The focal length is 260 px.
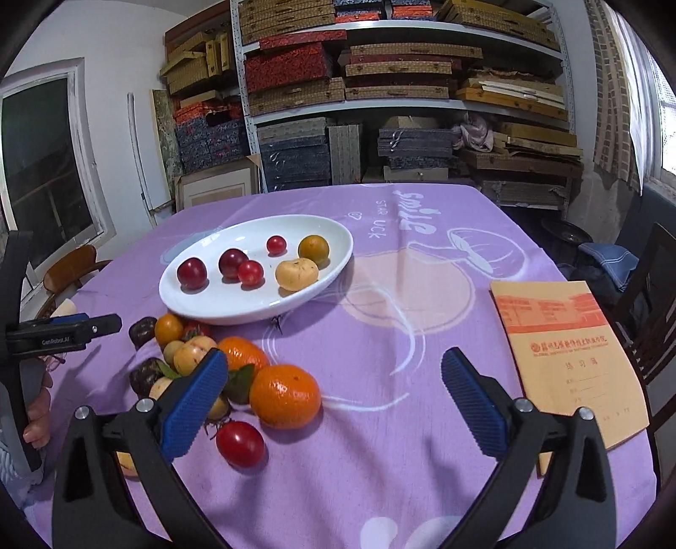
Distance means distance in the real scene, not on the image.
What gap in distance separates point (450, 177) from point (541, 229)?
0.613 m

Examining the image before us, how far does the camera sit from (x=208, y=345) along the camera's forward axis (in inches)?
7.58

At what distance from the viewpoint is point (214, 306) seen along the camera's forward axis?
273 millimetres

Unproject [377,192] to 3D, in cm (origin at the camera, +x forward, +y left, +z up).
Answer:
(60.3, -10.7, 20.7)

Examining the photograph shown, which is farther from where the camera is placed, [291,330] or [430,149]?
[430,149]

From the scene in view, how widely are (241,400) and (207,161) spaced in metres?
1.721

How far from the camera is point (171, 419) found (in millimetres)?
60

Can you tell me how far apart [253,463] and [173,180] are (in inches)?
72.44

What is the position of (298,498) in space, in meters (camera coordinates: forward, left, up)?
(0.116, 0.022, -0.136)

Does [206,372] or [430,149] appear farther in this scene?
[430,149]

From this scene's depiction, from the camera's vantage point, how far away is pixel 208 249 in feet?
1.246

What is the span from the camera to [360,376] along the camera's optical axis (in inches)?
7.62

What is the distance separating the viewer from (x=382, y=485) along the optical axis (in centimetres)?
11.9

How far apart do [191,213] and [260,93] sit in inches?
35.06

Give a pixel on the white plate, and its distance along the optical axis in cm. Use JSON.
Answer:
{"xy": [330, 276], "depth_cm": 24.8}

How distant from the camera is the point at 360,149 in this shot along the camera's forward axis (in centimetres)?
127.7

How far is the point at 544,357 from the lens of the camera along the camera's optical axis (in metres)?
0.164

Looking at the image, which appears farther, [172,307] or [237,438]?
[172,307]
